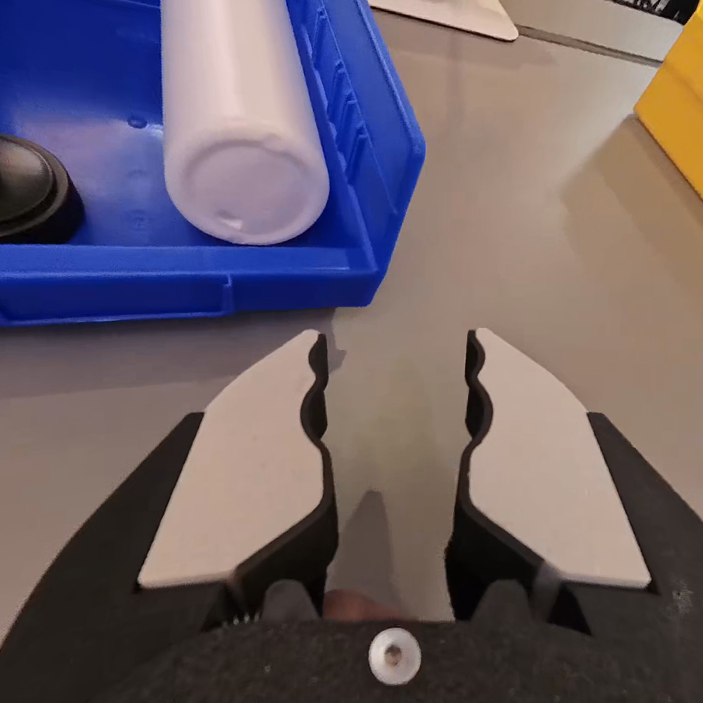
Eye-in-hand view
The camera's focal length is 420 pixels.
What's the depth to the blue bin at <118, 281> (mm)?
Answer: It's 160mm away.
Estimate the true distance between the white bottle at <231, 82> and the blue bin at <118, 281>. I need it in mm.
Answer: About 100mm, straight-line.
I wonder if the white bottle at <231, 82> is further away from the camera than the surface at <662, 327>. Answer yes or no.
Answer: no
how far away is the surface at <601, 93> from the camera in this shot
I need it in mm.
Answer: The surface at <601, 93> sits about 453mm away.
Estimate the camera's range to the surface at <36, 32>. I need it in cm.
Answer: 29cm or so.
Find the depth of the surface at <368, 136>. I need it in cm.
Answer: The depth is 19cm.
